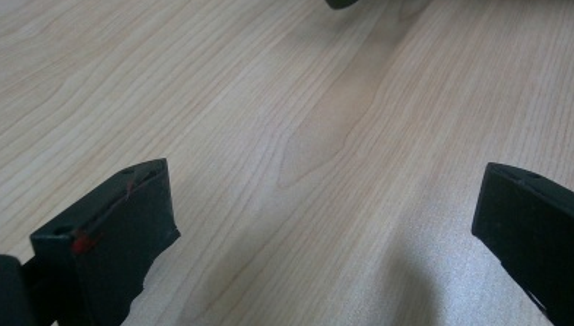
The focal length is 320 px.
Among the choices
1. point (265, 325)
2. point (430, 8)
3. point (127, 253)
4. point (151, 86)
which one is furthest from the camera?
point (430, 8)

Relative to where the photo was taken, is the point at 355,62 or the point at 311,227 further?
the point at 355,62

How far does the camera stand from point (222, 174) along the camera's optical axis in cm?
13.5

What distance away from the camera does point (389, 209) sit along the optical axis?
0.124 meters

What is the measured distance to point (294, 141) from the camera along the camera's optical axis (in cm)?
14.3

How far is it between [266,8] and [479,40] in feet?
0.413

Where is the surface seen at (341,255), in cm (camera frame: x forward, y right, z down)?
(11.6, 2.0, 3.4)

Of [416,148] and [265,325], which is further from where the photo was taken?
[416,148]

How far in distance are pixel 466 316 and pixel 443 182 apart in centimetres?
5.1

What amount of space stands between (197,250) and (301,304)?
0.043 meters

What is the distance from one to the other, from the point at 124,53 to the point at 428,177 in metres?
0.171

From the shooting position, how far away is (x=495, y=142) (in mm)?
139

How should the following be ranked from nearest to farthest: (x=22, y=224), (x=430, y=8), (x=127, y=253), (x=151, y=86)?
1. (x=127, y=253)
2. (x=22, y=224)
3. (x=151, y=86)
4. (x=430, y=8)

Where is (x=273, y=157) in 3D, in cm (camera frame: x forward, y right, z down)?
(13.9, -0.6, -0.3)

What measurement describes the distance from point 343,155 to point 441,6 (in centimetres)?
12.8

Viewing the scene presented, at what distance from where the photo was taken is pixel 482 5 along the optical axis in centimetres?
19.0

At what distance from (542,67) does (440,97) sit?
6.1 centimetres

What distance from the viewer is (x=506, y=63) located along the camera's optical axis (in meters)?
0.164

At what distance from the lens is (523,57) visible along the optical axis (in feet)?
0.544

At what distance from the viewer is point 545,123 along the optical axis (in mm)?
143

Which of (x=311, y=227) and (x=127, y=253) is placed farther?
(x=311, y=227)

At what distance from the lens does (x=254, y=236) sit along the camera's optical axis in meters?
0.121

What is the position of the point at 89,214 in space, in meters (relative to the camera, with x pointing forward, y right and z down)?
(0.061, -0.038, 0.010)
